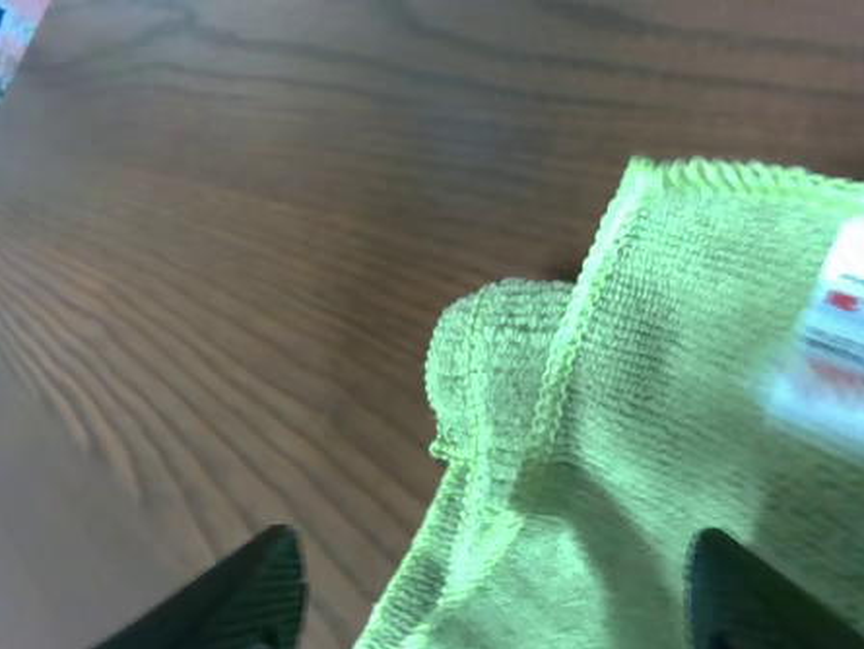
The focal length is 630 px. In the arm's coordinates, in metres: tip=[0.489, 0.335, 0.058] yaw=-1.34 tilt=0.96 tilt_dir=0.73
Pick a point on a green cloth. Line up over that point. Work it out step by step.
Green cloth: pixel (608, 445)
Going straight down, the gripper lands at: (580, 582)
Offset right in the image ~ 0.010 m
Offset up in the image ~ 0.023 m
Image right, in the arm's axes = (cos(yaw), sin(yaw)) = (cos(-1.34), sin(-1.34)) = (0.229, -0.973)
Image up, in the arm's axes = (-sin(yaw), cos(yaw)) = (0.973, 0.229)
Move = offset right * image right + offset up * image up = 0.010 * (0.229, -0.973) + 0.023 * (0.973, 0.229) = (0.025, -0.004) m
Goal = tip + move = (0.489, 0.335) + (0.025, -0.004) = (0.514, 0.331) m
Distance to move = sqrt(0.025**2 + (-0.004)**2) = 0.025 m
Lined up to begin with (within 0.02 m)? 0.025 >= 0.02, so no
